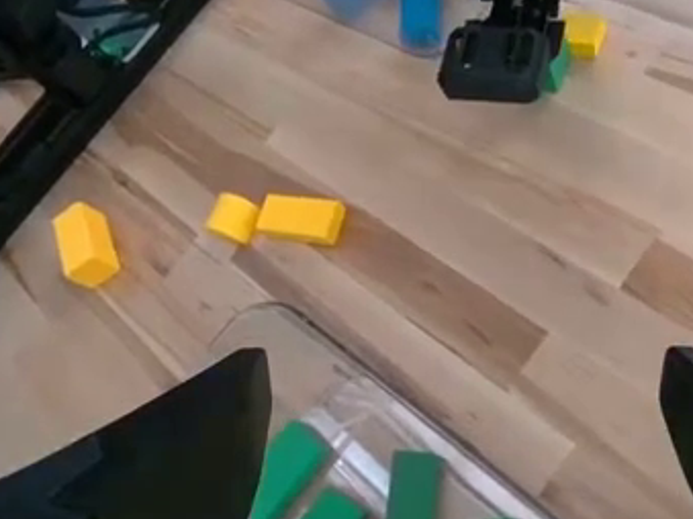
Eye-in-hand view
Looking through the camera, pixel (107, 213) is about 596 millimetres away.
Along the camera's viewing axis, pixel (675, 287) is 363 millimetres out.
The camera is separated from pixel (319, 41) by 564 millimetres.
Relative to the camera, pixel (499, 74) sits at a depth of 330 millimetres.
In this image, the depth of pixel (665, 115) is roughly 404 millimetres.
